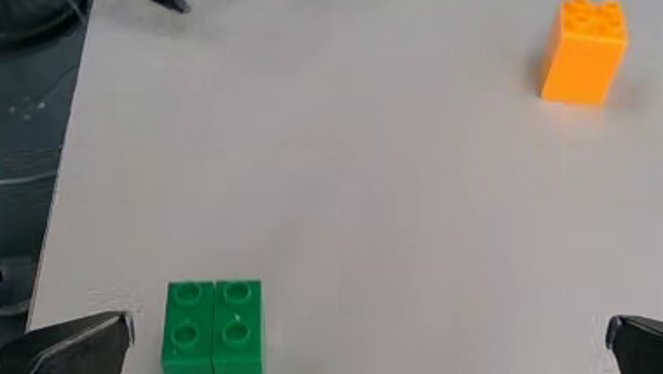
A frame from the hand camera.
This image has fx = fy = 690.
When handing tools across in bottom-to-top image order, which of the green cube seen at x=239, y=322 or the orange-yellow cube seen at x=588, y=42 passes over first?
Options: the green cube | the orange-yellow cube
the green cube

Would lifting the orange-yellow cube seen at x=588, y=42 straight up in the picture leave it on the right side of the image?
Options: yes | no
yes

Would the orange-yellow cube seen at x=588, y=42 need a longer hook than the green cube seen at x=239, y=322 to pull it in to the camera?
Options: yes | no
yes

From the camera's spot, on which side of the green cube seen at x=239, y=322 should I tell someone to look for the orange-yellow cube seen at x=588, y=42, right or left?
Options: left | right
right

